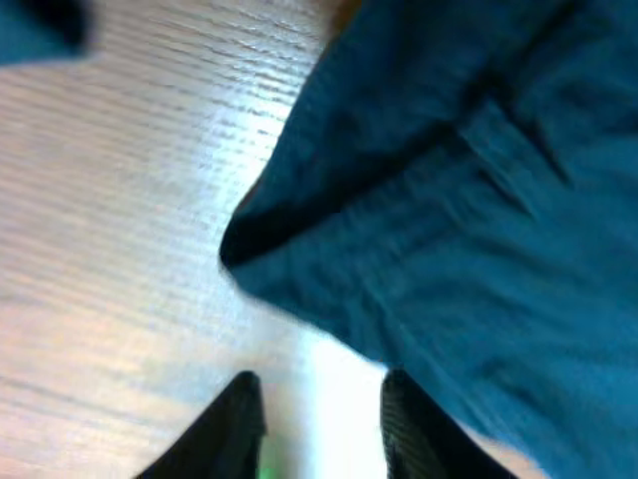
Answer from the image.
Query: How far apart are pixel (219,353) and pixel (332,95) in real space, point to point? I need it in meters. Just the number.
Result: 0.125
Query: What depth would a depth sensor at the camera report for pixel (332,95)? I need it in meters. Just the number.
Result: 0.125
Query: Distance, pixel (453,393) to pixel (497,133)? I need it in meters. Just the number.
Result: 0.116
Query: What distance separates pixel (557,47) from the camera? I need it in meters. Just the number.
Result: 0.112
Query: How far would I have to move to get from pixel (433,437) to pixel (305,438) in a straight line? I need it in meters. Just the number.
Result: 0.178
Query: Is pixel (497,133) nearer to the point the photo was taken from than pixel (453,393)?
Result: yep
